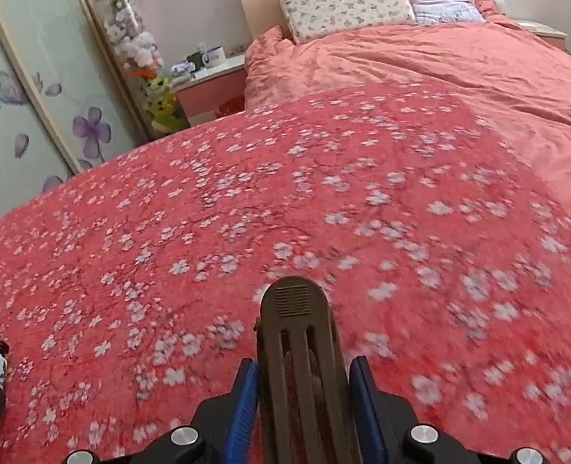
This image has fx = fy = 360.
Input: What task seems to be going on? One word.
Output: Grasping
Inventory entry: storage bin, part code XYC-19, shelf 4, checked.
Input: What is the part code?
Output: The part code is XYC-19.
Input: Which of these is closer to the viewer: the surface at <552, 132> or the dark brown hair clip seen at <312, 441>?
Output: The dark brown hair clip seen at <312, 441>
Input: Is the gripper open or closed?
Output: Partly open, around an object
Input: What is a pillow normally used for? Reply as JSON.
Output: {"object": "pillow", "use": "supporting the head while resting or sleeping"}
